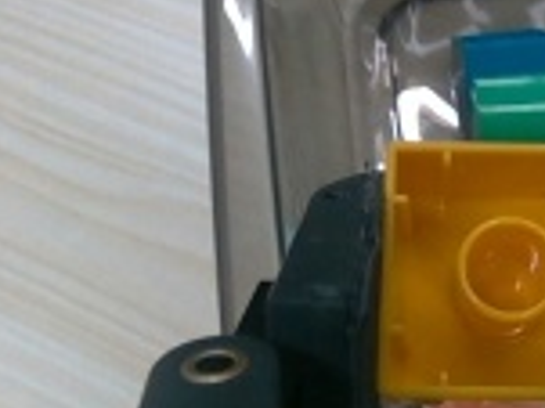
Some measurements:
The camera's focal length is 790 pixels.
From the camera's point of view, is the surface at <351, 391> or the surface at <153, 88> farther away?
the surface at <153, 88>
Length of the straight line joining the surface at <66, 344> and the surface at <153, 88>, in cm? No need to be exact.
9 cm
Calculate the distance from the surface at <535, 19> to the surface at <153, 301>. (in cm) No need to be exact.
17 cm
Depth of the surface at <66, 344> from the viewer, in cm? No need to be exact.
26 cm
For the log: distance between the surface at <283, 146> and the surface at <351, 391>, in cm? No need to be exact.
6 cm
